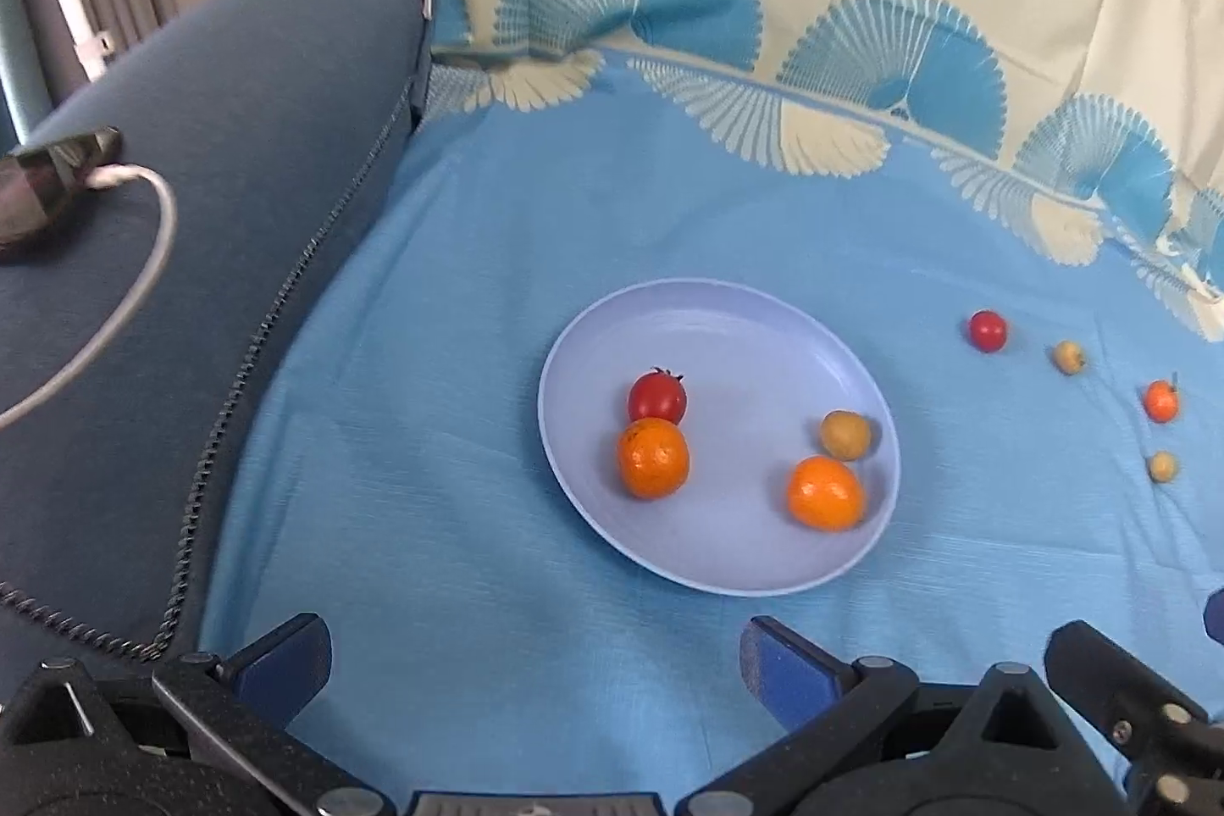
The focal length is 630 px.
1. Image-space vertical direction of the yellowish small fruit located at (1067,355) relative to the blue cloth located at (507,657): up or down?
up
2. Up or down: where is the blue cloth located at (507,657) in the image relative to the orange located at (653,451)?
down
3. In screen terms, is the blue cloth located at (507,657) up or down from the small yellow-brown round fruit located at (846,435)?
down
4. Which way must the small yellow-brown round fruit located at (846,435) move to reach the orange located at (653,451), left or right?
left
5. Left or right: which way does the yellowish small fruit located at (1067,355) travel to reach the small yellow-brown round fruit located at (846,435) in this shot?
left
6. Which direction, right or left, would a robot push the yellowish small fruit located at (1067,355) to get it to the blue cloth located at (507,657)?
left
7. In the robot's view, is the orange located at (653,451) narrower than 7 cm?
Yes.
